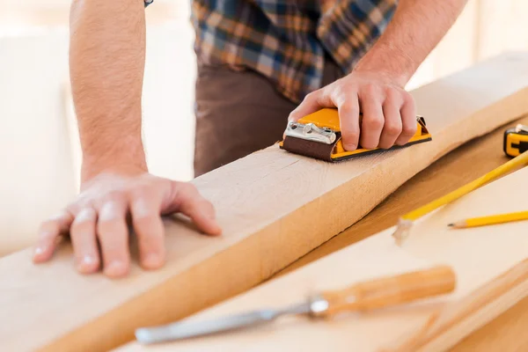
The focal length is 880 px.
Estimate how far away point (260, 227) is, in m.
0.860
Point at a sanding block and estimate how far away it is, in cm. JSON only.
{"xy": [330, 140], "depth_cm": 100.2}
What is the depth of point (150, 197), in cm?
84.3
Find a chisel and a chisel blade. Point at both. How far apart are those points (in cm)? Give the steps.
Chisel: at (320, 305), depth: about 71.6 cm
Chisel blade: at (213, 325), depth: about 71.3 cm
Offset in the image plane: about 8.8 cm
Depth offset = 71.6 - 71.3 = 0.3 cm
Straight-line distance = sqrt(offset in the image plane^2 + depth offset^2) = sqrt(8.8^2 + 0.3^2) = 8.8 cm
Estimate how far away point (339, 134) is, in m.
1.009
